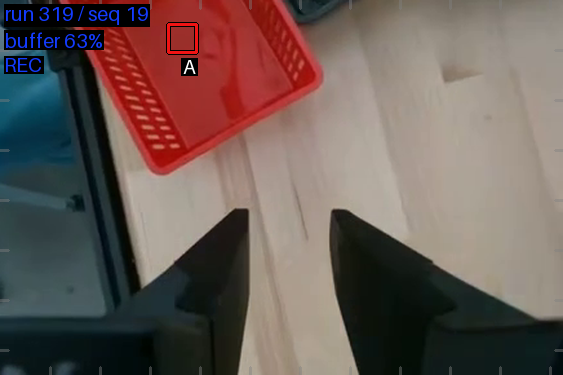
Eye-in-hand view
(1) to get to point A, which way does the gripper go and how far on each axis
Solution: The fingertips need to go 6.3 centimetres to the left, 2.9 centimetres up and 21.9 centimetres forward.
